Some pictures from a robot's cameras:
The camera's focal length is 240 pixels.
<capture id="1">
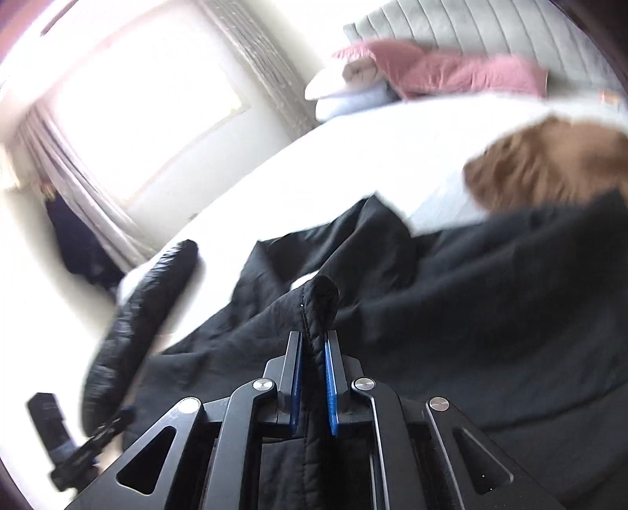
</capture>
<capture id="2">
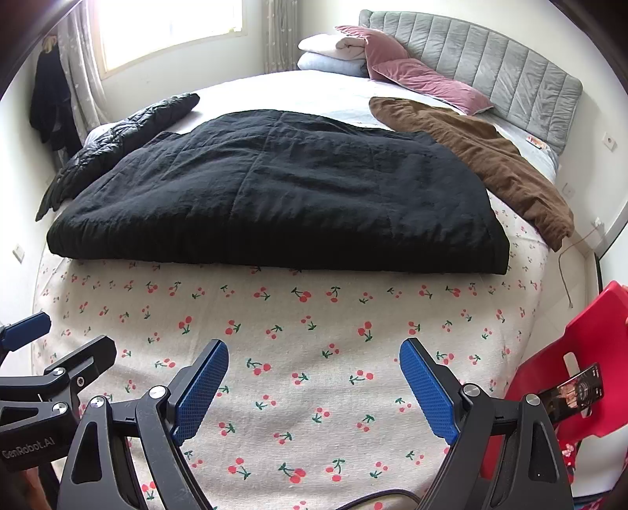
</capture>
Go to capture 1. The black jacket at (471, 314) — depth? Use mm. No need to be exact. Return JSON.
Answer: {"value_mm": 120}
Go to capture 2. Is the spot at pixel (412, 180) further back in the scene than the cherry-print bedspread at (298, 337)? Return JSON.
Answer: {"value": true}
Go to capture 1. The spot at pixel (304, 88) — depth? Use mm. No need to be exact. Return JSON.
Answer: {"value_mm": 1690}
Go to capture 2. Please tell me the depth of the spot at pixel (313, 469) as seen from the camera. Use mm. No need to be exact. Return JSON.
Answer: {"value_mm": 122}
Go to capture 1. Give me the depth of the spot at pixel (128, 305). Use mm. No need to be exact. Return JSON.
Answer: {"value_mm": 435}
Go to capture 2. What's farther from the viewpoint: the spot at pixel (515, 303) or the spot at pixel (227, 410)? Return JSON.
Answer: {"value": "spot at pixel (515, 303)"}
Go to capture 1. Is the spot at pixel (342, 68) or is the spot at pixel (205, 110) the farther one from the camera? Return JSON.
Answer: {"value": "spot at pixel (205, 110)"}
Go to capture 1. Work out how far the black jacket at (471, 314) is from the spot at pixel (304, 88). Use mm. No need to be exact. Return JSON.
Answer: {"value_mm": 2310}
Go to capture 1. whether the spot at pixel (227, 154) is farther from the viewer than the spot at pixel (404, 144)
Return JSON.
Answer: {"value": true}
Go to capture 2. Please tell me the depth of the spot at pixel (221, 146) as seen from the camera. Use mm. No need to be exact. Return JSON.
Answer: {"value_mm": 269}
